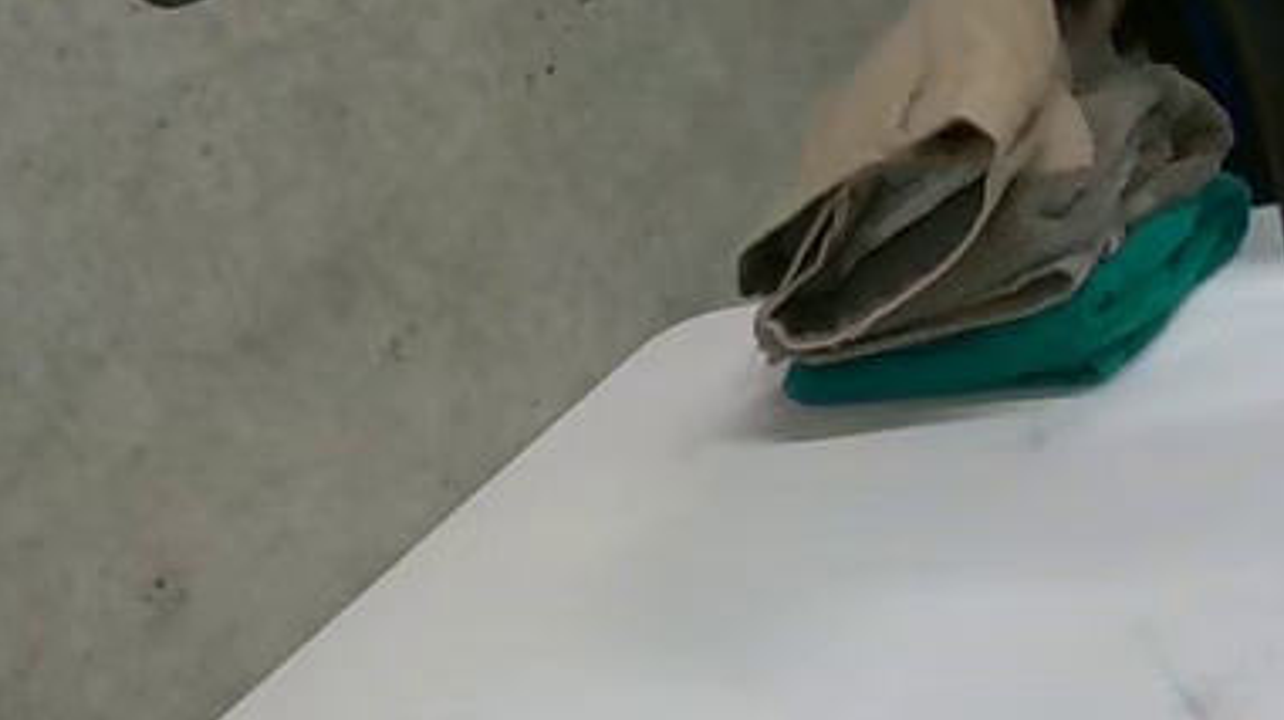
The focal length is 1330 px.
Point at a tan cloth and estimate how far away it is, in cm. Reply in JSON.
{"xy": [998, 147], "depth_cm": 58.6}
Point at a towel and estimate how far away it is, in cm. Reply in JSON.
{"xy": [1079, 343], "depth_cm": 61.2}
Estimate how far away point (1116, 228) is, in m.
0.616
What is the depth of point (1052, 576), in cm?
49.7
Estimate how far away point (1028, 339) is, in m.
0.625
